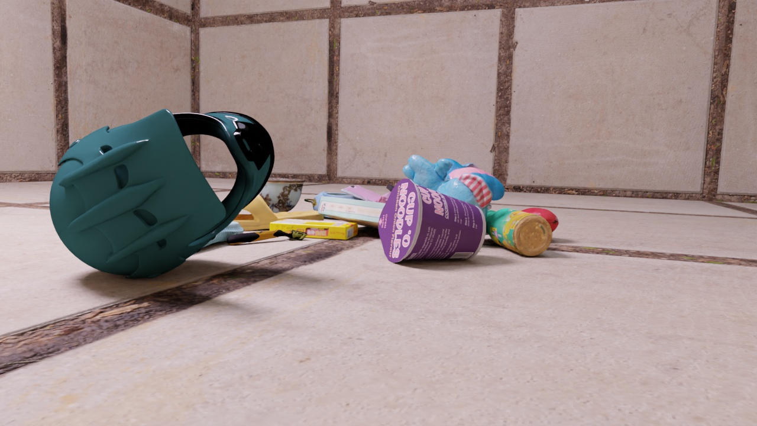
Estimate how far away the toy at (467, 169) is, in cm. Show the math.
Endpoints: (439, 160), (503, 187)
Physical size ≈ 15.8 cm
Apparent size = √((503 − 439)² + (187 − 160)²) = 69 px
Focal length ≈ 540 px
Distance from the camera = focal length × physical size / apparent size = 540 × 15.8 / 69 = 123.7 cm
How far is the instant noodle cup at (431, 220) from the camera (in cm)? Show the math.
Endpoints: (378, 222), (485, 222)
Physical size ≈ 15.9 cm
Apparent size = 485 − 378 = 107 px
Distance from the camera = focal length × physical size / apparent size = 540 × 15.9 / 107 = 80.2 cm
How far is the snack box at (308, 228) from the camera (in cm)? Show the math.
Endpoints: (269, 225), (357, 231)
Physical size ≈ 16.7 cm
Apparent size = √((357 − 269)² + (231 − 225)²) = 88 px
Distance from the camera = focal length × physical size / apparent size = 540 × 16.7 / 88 = 102.5 cm
